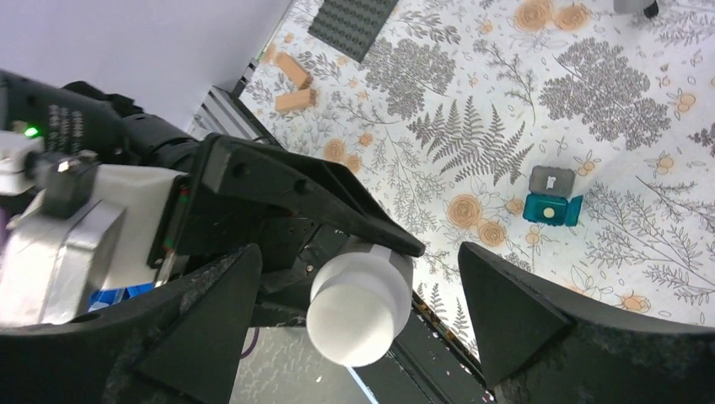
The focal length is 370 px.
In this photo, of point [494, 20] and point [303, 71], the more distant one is point [303, 71].
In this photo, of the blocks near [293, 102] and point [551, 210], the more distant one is the blocks near [293, 102].
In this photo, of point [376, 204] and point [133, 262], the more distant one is point [376, 204].
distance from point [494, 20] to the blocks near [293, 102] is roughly 0.32 m
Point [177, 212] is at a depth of 0.17 m.
